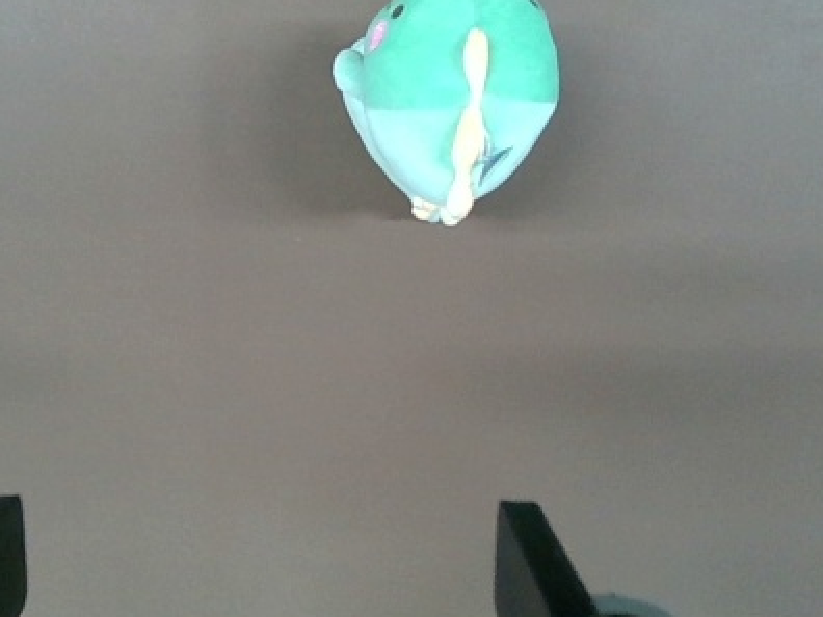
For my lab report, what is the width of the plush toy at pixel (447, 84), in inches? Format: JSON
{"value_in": 4.6}
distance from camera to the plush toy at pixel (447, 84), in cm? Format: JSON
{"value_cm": 39.3}
